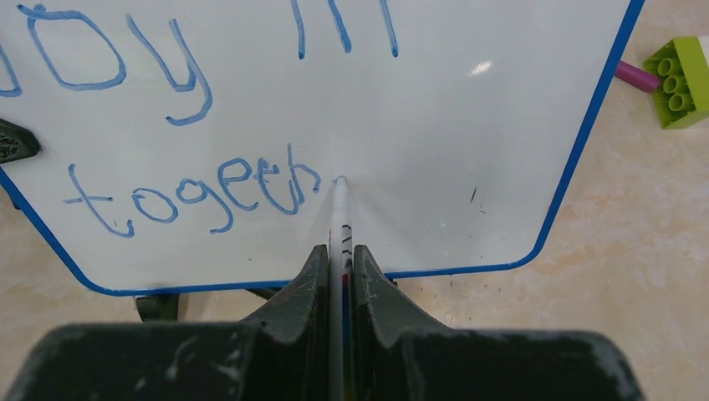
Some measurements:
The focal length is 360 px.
### Depth to the surface at (334, 222), please. A rough figure will do.
16 centimetres

### Distance of the surface at (257, 117) from the lens? A rough figure will do.
17 centimetres

### For the surface at (252, 295) and the surface at (260, 224), whose distance to the camera is larger?
the surface at (252, 295)

